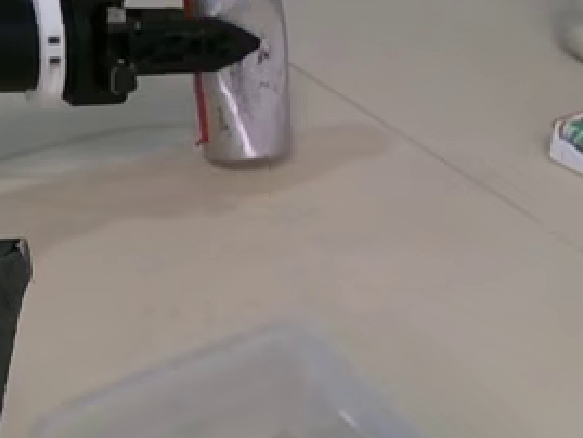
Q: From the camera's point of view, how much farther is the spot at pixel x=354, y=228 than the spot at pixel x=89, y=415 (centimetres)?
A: about 13.5 cm
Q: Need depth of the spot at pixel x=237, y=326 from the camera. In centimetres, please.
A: about 38.4 cm
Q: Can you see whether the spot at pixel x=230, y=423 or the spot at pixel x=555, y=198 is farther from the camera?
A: the spot at pixel x=555, y=198
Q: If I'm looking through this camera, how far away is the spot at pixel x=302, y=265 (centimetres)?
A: about 43.0 cm
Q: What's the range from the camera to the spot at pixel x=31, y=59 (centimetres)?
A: about 40.2 cm
